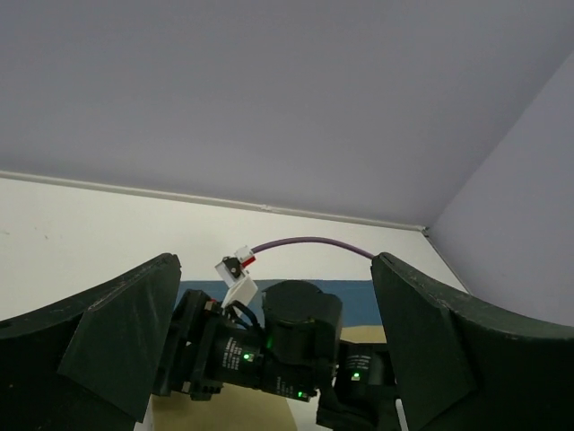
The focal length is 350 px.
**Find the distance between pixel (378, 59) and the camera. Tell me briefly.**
That's 677 mm.

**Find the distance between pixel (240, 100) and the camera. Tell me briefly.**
That's 660 mm.

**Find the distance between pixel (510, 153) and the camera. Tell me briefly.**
That's 891 mm.

